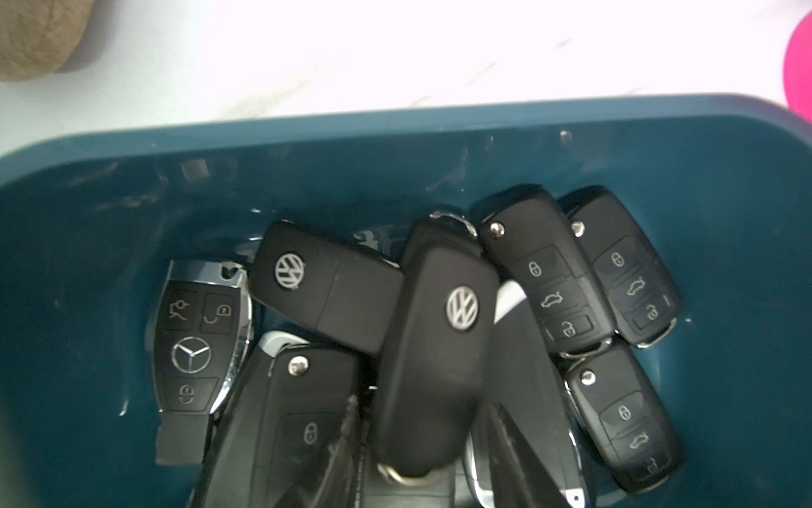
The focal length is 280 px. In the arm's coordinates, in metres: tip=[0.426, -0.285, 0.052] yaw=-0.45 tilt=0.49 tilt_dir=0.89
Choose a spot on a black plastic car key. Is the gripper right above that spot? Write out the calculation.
Black plastic car key: pixel (436, 351)
Going straight down, the gripper lands at: (412, 414)
Error right in the image ≈ 0.005 m
Error up in the image ≈ 0.024 m
Image right, in the arm's axes = (cos(yaw), sin(yaw)) = (cos(-0.45), sin(-0.45)) = (0.900, -0.435)
Image up, in the arm's axes = (-sin(yaw), cos(yaw)) = (0.435, 0.900)
Move = error right * image right + error up * image up = 0.005 * (0.900, -0.435) + 0.024 * (0.435, 0.900) = (0.015, 0.019) m
Goal = tip + move = (0.426, -0.285) + (0.015, 0.019) = (0.441, -0.266) m
Distance to move = sqrt(0.015^2 + 0.019^2) = 0.024 m
Lined up (within 0.02 m)? 0.024 >= 0.02, so no
